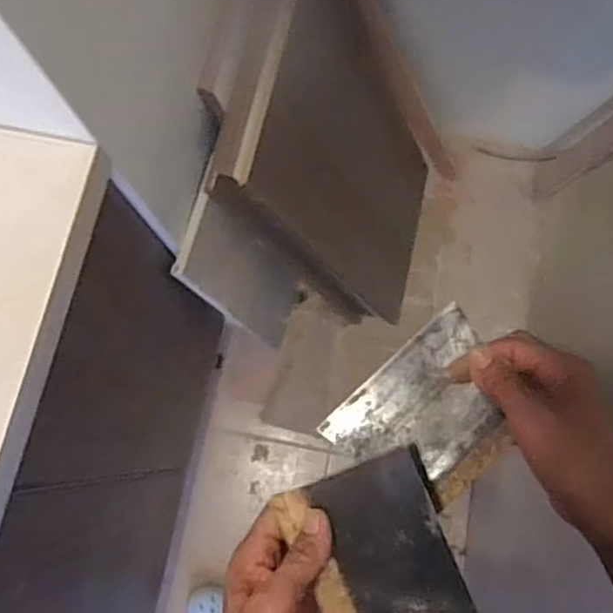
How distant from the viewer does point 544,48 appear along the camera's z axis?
138.0cm

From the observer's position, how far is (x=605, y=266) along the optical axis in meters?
1.444

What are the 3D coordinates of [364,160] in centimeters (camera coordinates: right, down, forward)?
(13.4, -33.8, 145.7)

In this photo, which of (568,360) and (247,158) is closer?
(568,360)

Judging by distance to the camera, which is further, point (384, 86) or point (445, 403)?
point (384, 86)

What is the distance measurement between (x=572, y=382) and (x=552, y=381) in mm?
12

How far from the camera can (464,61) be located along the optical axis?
4.873ft

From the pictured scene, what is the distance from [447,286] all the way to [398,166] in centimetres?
30.3

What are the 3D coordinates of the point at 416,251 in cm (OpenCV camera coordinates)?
(26.1, -13.1, 149.6)

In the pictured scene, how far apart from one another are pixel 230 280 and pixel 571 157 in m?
0.853

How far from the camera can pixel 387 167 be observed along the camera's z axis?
1465 mm

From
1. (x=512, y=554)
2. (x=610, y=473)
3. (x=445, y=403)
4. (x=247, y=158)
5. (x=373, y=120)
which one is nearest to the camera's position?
(x=610, y=473)

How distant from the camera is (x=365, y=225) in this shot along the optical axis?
149.1cm

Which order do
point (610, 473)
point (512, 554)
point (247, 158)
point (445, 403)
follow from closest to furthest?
point (610, 473) → point (445, 403) → point (247, 158) → point (512, 554)

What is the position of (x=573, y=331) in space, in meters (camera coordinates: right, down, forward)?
(0.636, 0.059, 1.501)

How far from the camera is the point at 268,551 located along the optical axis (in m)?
0.421

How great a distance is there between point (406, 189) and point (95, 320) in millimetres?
927

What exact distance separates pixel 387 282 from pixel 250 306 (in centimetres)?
40.7

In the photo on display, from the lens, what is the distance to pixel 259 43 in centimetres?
89.6

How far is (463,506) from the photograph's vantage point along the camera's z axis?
137.8 centimetres

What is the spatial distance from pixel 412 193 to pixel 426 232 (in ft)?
0.330

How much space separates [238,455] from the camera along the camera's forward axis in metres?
1.437

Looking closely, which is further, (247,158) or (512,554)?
(512,554)
